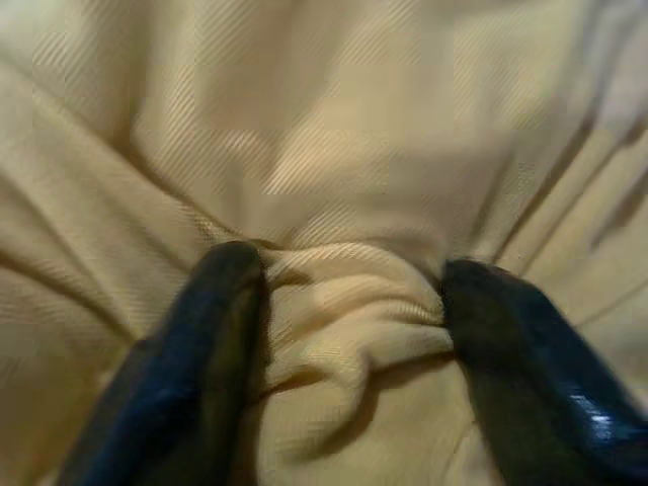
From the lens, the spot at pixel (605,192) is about 9.7 centimeters away.
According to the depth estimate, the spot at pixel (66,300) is 8.1 centimeters from the camera.
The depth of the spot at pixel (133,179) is 8.3 centimeters.
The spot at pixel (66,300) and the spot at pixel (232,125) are 4.8 centimeters apart.
